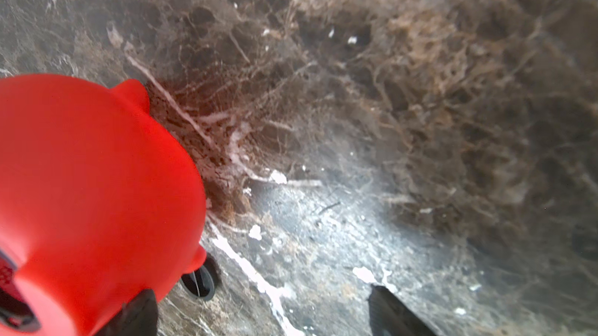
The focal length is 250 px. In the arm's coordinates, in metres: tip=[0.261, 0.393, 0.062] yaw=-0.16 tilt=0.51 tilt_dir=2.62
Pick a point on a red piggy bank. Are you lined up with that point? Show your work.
Red piggy bank: at (57, 191)
Where the gripper would land: (305, 234)
Gap right in the picture ≈ -0.064 m
Gap up in the picture ≈ 0.040 m
Picture right, in the arm's axes = (cos(yaw), sin(yaw)) = (cos(-0.16), sin(-0.16)) = (0.987, -0.159)
Picture up, in the arm's axes = (-sin(yaw), cos(yaw)) = (0.159, 0.987)
Move = gap right * picture right + gap up * picture up = -0.064 * (0.987, -0.159) + 0.040 * (0.159, 0.987) = (-0.057, 0.050) m
Goal = tip + move = (0.261, 0.393) + (-0.057, 0.050) = (0.204, 0.443) m
Distance to move = sqrt((-0.057)^2 + 0.050^2) = 0.076 m
Lined up (within 0.02 m)? 0.076 >= 0.02, so no
